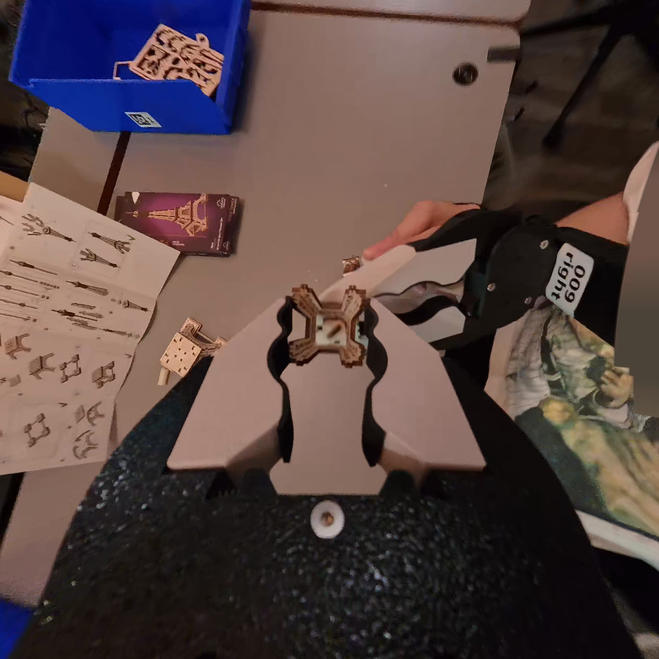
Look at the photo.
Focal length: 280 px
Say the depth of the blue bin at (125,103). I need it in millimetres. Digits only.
401

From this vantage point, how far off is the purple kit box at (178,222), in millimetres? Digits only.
427

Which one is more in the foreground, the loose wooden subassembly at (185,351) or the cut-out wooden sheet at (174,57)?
loose wooden subassembly

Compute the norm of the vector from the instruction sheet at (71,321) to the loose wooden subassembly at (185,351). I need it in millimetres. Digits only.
151

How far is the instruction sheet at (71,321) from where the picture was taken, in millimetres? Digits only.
370

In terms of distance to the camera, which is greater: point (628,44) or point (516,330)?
point (628,44)

